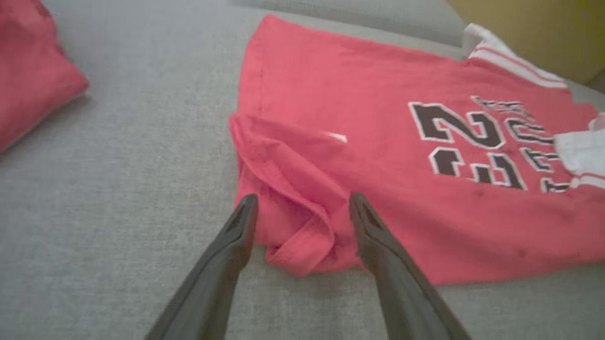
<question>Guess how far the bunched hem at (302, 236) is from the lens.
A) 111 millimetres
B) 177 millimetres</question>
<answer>A</answer>
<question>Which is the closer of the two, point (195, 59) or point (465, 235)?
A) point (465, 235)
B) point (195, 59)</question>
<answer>A</answer>
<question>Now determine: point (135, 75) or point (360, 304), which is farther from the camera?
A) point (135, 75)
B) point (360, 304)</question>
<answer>A</answer>
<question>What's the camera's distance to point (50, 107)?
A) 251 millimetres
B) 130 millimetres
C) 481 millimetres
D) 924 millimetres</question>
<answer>B</answer>
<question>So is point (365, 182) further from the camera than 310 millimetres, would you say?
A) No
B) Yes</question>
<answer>A</answer>
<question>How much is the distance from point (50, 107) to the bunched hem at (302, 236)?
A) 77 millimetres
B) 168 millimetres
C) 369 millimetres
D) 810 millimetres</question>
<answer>B</answer>
